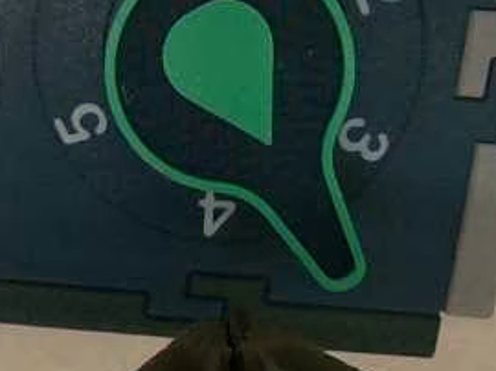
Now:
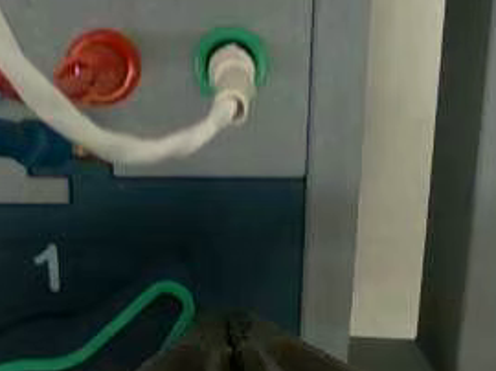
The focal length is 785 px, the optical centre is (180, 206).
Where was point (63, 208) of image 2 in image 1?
out of view
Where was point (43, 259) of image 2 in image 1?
out of view
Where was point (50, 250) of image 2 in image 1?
out of view
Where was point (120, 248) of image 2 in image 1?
out of view
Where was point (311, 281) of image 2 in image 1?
out of view
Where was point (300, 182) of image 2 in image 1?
out of view
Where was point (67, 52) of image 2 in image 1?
out of view
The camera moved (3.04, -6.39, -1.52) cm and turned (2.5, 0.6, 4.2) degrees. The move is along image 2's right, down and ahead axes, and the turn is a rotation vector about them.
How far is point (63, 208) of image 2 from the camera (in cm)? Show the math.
Same point in image 1: out of view, so can't triangulate
Estimated depth ≈ 15.3 cm
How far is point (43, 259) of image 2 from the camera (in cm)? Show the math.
Same point in image 1: out of view, so can't triangulate
Estimated depth ≈ 15.5 cm
